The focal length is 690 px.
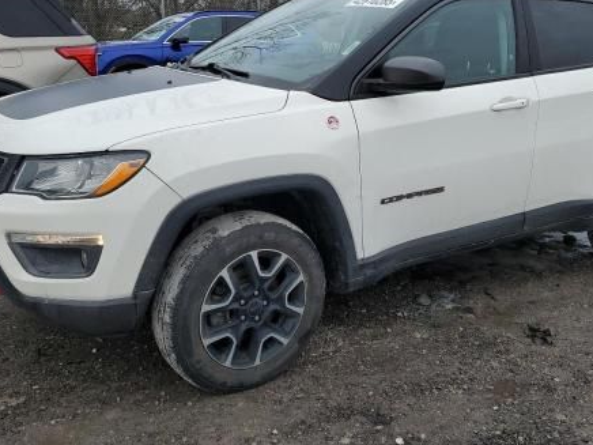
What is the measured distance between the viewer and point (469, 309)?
3.79 m

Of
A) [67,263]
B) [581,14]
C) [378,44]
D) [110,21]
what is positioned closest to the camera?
[67,263]

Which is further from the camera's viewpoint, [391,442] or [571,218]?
[571,218]

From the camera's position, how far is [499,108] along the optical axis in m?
3.32

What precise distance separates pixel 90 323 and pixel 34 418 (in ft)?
1.82

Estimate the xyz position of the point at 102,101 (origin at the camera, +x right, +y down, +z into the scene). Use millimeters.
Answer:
(-812, -508, 2879)

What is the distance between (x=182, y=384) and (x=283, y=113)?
1.26 meters

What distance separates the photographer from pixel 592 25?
3.87 metres

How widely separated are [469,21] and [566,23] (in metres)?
0.73

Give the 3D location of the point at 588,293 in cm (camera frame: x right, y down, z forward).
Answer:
(173, 42, 403)

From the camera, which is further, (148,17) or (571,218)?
(148,17)

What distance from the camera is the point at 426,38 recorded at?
10.6 ft

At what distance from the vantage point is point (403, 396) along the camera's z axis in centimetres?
293

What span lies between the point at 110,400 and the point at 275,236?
3.21 ft

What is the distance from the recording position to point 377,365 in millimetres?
3186

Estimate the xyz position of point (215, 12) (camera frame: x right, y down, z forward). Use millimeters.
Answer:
(-1443, -3736, 12096)

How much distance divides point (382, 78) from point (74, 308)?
157 cm

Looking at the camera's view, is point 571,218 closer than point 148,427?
No

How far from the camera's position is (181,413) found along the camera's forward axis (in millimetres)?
2833

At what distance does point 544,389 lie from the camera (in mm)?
2990

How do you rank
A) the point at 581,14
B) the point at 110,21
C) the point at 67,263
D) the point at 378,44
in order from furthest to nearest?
1. the point at 110,21
2. the point at 581,14
3. the point at 378,44
4. the point at 67,263

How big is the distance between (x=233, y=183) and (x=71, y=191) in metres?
0.59

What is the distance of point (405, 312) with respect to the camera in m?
3.74
